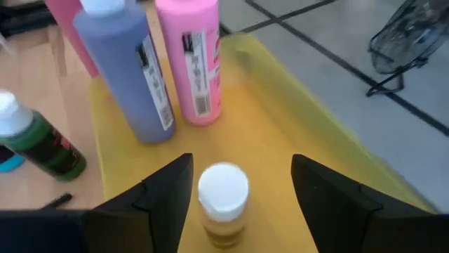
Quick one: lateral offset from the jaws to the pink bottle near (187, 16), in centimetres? left: 4
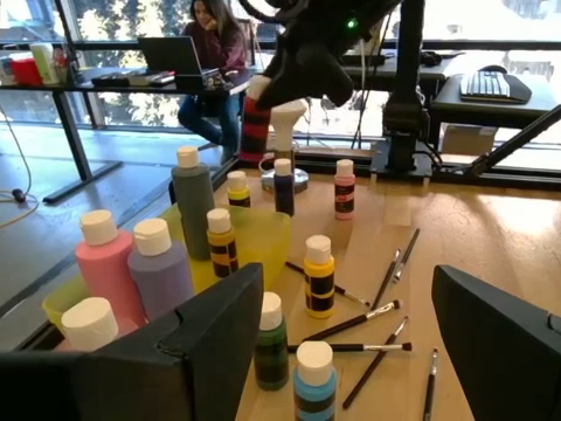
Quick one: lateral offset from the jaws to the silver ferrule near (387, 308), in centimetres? right: 8
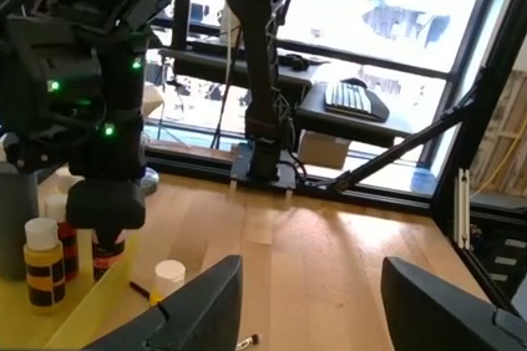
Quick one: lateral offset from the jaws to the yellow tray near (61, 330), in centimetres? left: 18
